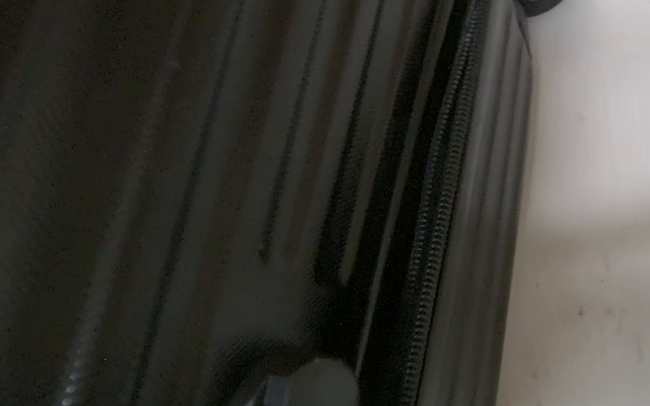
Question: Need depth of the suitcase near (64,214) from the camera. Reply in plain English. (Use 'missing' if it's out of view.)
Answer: I'd say 0.08 m.

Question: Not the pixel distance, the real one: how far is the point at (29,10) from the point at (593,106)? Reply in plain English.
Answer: Close to 0.23 m.

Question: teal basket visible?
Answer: No.

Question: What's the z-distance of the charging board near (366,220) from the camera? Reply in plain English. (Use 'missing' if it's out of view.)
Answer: missing

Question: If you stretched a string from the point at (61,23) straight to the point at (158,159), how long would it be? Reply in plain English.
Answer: Approximately 0.02 m.

